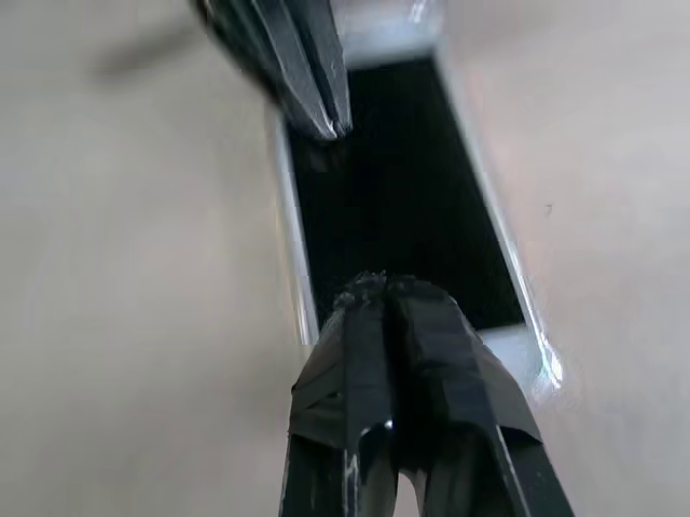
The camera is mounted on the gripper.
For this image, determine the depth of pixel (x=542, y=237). ~108 millimetres
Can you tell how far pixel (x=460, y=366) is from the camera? ~62 millimetres
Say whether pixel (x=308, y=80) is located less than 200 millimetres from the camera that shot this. yes
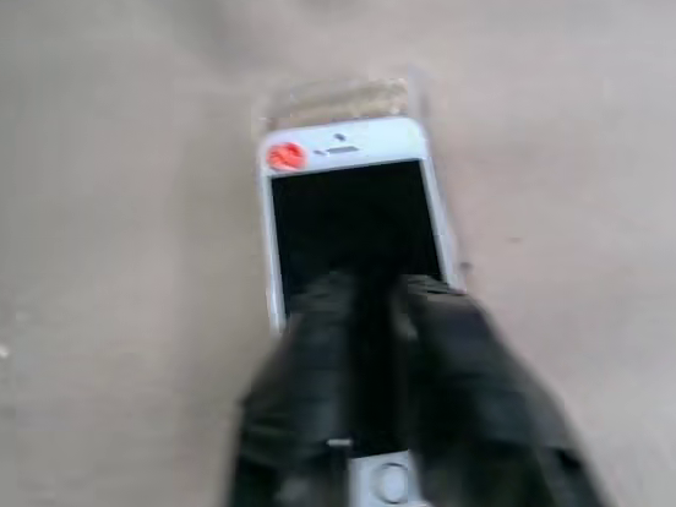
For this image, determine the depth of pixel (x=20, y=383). ~145 millimetres
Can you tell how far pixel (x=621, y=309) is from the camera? ~146 millimetres
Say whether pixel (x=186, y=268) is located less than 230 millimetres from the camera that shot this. yes
